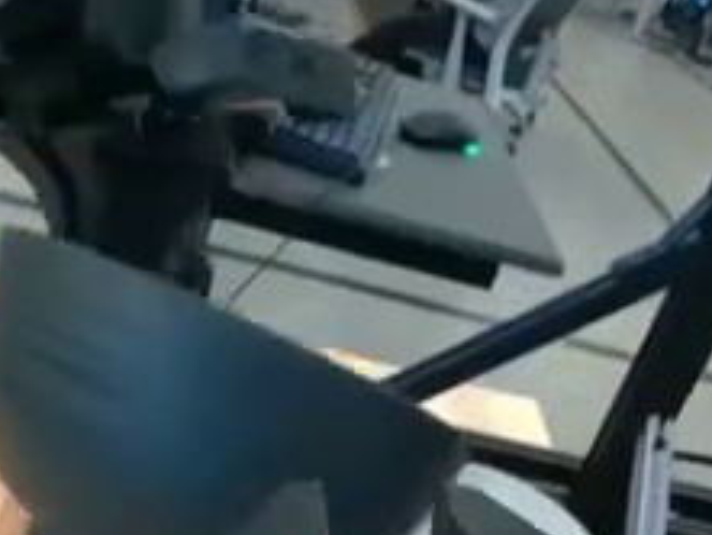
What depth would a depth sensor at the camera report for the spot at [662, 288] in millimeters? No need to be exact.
Around 694 millimetres
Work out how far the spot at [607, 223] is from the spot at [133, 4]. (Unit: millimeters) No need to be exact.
Around 3785 millimetres
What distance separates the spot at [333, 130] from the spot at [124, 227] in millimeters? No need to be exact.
Around 825 millimetres
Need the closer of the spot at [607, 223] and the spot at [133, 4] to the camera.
The spot at [133, 4]
